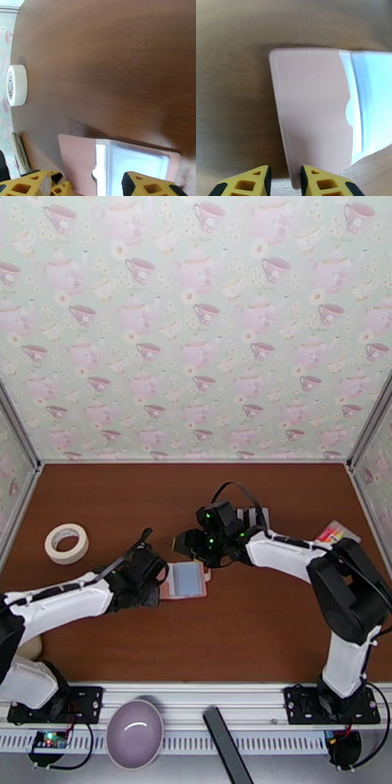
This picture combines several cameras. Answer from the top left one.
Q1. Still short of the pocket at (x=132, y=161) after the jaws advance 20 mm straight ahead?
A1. yep

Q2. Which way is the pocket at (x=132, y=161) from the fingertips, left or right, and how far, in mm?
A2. right by 40 mm

